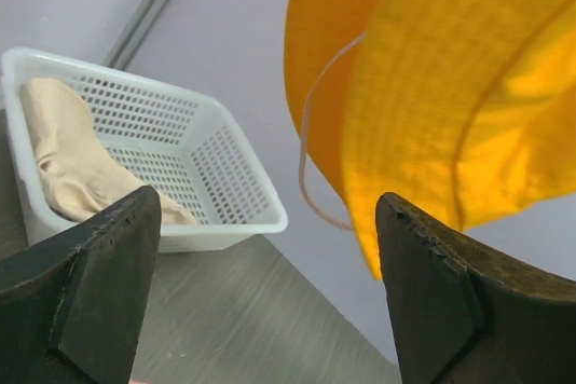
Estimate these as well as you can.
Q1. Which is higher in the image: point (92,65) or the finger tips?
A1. Point (92,65).

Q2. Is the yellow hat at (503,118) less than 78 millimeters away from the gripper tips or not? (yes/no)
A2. No.

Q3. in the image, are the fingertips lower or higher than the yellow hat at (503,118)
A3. Lower.

